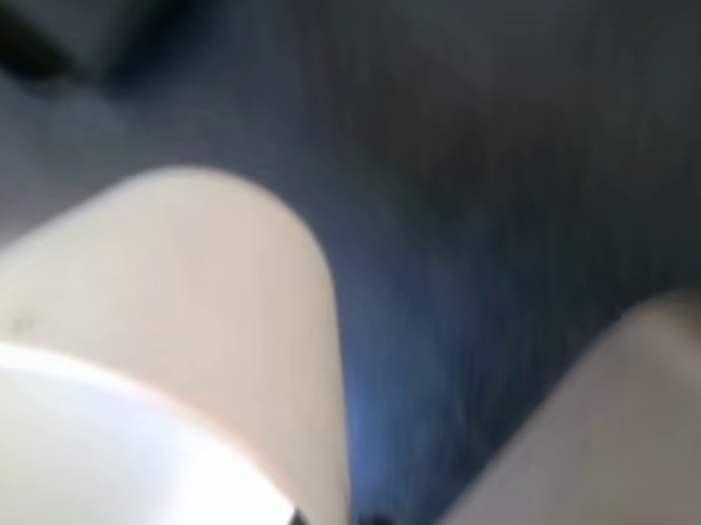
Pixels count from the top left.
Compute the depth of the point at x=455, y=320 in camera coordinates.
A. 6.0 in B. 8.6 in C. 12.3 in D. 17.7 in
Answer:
C
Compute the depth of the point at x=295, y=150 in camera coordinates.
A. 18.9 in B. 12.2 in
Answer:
B
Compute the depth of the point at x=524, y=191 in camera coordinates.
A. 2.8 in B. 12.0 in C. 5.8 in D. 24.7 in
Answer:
B
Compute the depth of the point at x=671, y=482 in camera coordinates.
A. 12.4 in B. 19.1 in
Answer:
A
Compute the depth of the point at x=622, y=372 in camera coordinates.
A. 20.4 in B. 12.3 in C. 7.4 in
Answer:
B
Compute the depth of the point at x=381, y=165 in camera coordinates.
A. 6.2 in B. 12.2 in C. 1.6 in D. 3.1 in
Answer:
B
